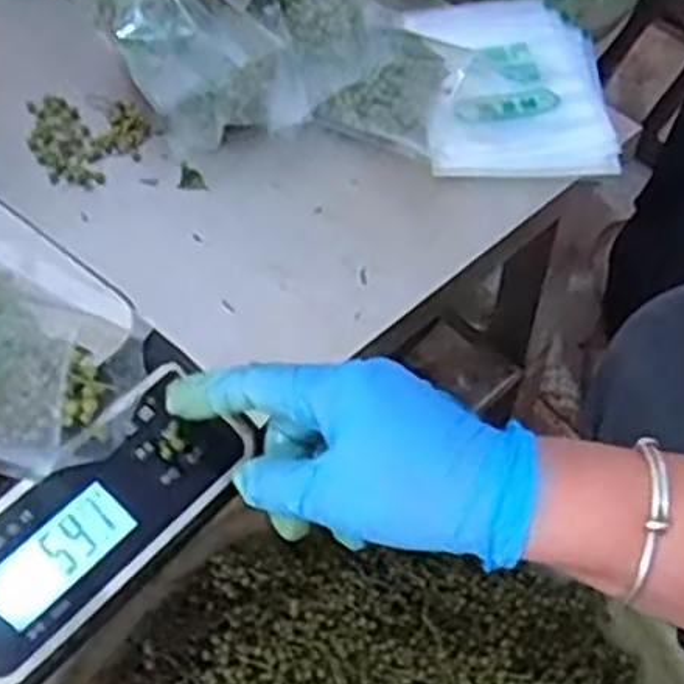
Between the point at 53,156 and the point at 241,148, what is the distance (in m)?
0.109

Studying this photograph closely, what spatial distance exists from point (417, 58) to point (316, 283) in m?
0.158

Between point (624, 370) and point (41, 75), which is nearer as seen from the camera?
point (624, 370)

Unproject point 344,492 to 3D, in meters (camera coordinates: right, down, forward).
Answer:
(0.001, 0.057, 0.374)

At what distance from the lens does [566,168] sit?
555mm

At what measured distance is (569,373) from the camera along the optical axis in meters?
1.004

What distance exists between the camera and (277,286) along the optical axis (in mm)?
520

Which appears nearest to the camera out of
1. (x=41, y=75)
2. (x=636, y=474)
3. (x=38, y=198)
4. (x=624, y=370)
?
(x=636, y=474)

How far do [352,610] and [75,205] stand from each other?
0.276m

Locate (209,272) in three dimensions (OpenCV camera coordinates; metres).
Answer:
(-0.070, -0.037, 0.528)

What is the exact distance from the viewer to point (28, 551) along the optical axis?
0.415 m

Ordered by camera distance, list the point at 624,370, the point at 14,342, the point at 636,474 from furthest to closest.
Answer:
the point at 624,370
the point at 14,342
the point at 636,474

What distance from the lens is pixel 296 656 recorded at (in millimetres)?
536

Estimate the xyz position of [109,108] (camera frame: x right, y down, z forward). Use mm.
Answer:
(-140, -142, 601)

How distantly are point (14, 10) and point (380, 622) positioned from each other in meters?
0.452

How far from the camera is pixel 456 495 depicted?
0.367m

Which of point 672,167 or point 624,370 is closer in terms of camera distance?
point 624,370

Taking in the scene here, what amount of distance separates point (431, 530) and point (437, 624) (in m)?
0.215

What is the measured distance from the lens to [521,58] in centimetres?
61.4

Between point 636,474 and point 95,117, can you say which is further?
point 95,117

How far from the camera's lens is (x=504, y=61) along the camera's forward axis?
0.615 meters

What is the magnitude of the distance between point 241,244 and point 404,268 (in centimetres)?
9.0

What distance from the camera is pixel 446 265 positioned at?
1.761ft
